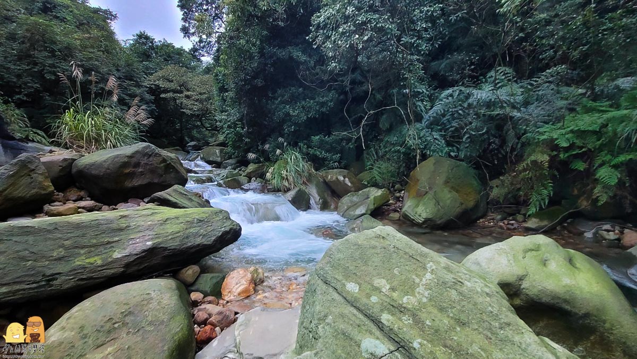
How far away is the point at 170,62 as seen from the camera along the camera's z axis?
51.6 feet

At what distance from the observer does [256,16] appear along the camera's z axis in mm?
7672

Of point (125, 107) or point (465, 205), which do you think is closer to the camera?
point (465, 205)

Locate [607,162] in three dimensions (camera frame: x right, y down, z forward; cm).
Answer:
(413, -24, 388)

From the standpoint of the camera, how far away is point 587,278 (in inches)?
78.6

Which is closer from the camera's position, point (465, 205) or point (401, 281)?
point (401, 281)

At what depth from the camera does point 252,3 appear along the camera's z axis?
7.39 m

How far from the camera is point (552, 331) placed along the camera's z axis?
6.48 ft

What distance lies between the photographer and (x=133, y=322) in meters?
1.82

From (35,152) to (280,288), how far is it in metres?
4.71

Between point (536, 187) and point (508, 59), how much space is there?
3.18m

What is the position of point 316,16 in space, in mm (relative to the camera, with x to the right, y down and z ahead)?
(-45, -3965, 6629)

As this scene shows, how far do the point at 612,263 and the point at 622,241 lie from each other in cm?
93

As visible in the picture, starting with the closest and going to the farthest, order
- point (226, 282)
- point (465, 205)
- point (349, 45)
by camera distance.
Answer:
point (226, 282)
point (465, 205)
point (349, 45)

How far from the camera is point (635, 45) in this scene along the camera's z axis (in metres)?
3.70

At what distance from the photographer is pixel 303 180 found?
7.86 meters

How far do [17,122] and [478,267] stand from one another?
8.83 m

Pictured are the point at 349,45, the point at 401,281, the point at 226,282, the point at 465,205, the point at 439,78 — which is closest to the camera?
the point at 401,281

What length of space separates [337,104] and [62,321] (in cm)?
811

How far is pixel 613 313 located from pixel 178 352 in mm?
2909

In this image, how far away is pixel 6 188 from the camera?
118 inches

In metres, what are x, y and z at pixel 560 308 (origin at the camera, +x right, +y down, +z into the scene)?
(1.71, 0.91, 1.92)

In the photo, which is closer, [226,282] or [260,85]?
[226,282]
